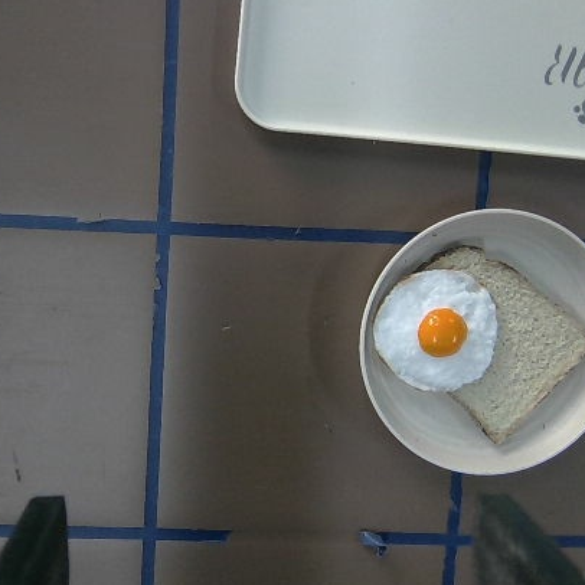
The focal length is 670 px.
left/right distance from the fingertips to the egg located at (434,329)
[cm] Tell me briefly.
Around 14.8cm right.
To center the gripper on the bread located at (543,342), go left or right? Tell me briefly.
From what I can see, right.
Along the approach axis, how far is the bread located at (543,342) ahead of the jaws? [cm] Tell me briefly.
The bread located at (543,342) is 33.8cm ahead.
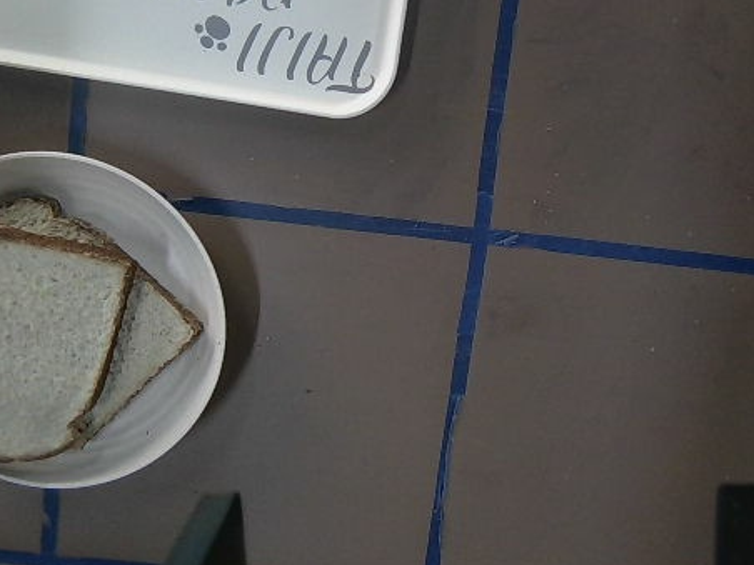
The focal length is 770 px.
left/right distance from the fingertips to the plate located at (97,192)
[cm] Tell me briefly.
Around 20.0cm left.
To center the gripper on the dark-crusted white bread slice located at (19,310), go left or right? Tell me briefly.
From what I can see, left.
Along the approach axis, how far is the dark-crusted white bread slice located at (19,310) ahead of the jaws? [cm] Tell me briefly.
The dark-crusted white bread slice located at (19,310) is 28.3cm ahead.
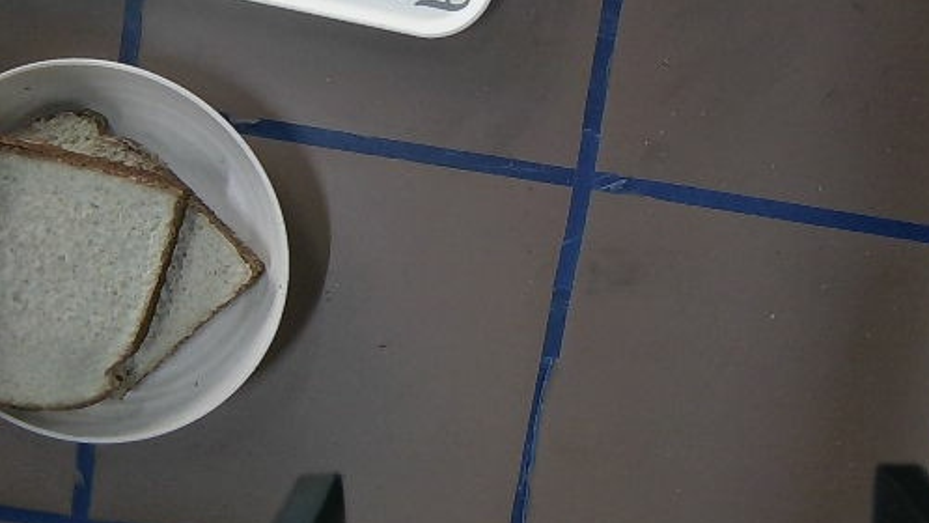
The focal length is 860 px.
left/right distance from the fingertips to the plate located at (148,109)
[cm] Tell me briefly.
Around 21.4cm left.
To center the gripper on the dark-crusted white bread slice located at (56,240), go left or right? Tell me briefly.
From what I can see, left.
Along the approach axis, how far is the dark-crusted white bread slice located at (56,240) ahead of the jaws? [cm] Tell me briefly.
The dark-crusted white bread slice located at (56,240) is 27.7cm ahead.
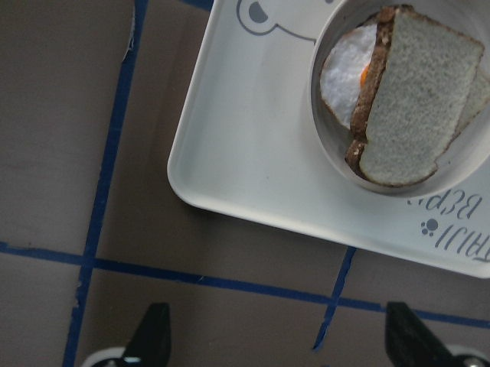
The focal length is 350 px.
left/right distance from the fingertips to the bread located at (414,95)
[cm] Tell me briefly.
Around 11.8cm right.
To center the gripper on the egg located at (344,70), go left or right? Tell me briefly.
From what I can see, right.
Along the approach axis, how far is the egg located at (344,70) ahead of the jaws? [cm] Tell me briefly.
The egg located at (344,70) is 15.6cm ahead.
